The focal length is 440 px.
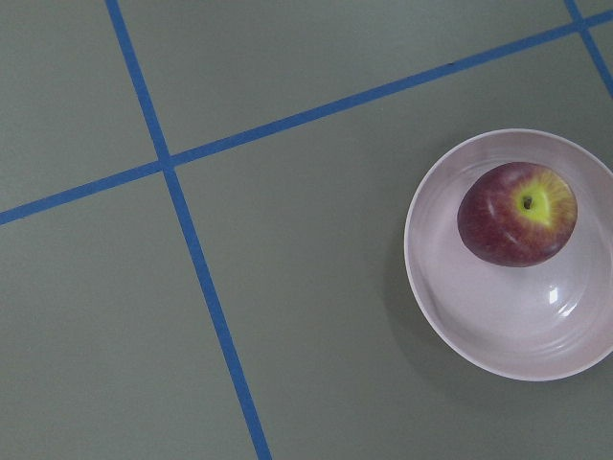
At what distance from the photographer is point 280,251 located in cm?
36.8

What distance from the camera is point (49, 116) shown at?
1.228ft

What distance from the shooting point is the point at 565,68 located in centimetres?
40.6

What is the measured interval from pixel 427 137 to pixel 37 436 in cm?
39.4

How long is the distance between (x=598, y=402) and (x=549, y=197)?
0.184 metres

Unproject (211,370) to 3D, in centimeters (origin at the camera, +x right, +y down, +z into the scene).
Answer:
(-7.5, 10.9, 35.0)

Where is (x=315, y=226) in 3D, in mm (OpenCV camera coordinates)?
(8, -4, 372)

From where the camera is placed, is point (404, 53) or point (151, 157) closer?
point (151, 157)

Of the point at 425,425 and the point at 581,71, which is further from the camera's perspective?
the point at 581,71

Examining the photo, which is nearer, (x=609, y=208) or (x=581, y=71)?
(x=609, y=208)

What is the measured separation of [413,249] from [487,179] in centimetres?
7.8

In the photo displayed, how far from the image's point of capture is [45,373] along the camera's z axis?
34.3 centimetres

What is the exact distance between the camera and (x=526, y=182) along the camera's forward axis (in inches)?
12.33

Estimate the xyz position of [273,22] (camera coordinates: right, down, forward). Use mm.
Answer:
(-30, -188, 399)

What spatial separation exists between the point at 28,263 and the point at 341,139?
10.84 inches

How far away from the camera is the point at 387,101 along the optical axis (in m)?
0.392

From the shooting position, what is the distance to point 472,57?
1.322ft

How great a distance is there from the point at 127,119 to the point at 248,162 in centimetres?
10.9

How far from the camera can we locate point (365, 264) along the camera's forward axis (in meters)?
0.369

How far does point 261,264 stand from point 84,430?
0.184 m

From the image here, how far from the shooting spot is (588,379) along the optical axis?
1.194ft
